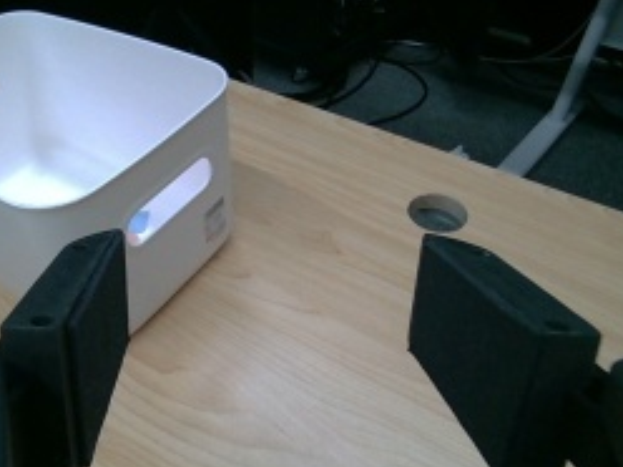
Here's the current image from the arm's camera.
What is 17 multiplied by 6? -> 17 multiplied by 6 is 102.
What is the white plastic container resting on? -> On the wooden desk
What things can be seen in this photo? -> White bin, wooden desk, black gripper fingers, cables
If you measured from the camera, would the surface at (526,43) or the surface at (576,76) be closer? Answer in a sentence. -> The nearer one is the surface at (576,76).
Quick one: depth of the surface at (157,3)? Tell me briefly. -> Maybe 131.7 cm.
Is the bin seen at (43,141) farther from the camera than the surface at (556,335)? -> yes
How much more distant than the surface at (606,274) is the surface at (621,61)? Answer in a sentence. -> My estimate is 149.9 cm.
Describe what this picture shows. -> A white plastic bin with a handle slot sits on a light wooden desk with a round hole in it, seen between two black gripper fingers, with dark cables on the floor behind.
